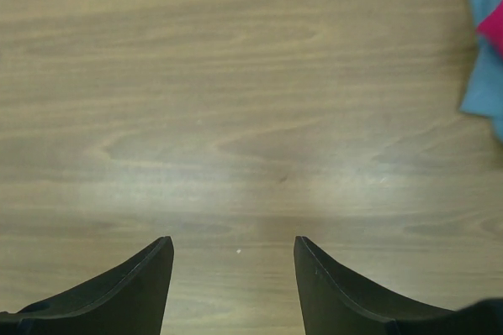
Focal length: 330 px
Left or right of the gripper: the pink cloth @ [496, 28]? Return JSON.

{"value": "right"}

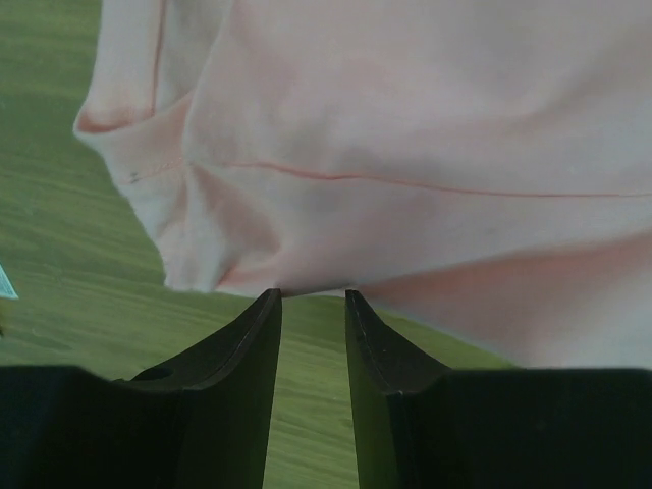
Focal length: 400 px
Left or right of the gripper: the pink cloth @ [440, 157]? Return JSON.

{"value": "right"}

